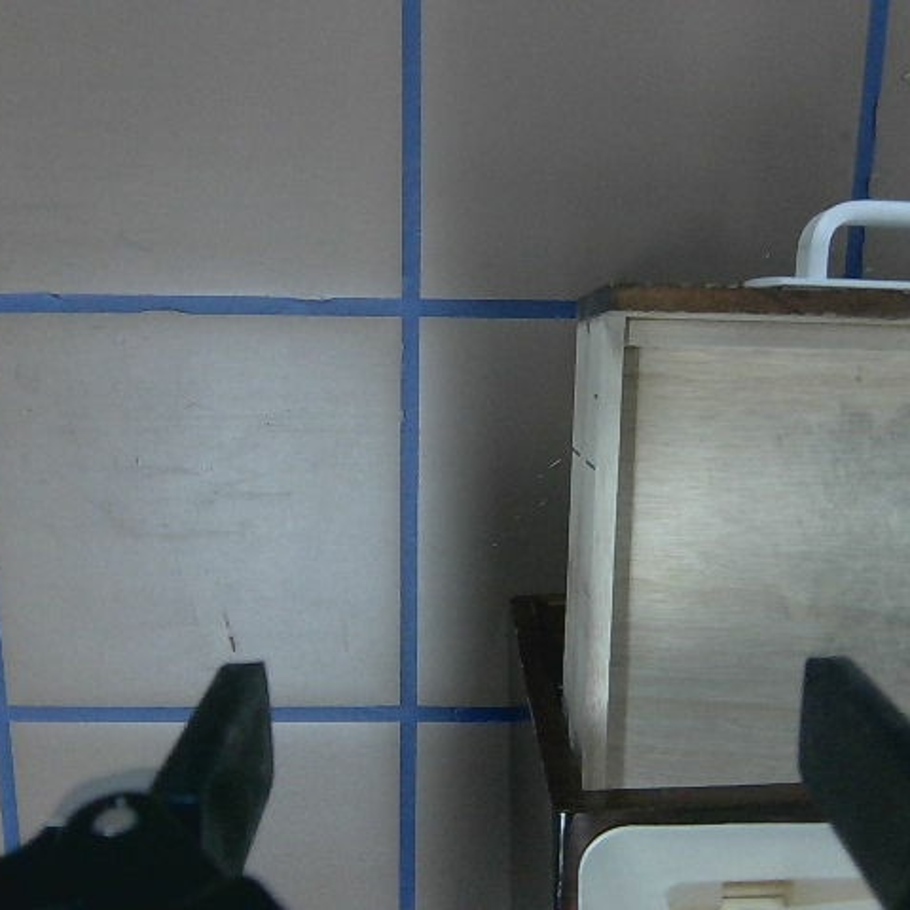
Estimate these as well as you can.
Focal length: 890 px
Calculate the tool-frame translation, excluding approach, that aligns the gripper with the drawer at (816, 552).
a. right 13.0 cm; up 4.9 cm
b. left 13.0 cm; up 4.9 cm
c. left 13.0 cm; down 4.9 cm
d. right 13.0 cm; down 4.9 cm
d
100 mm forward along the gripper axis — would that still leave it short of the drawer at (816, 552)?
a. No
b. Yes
b
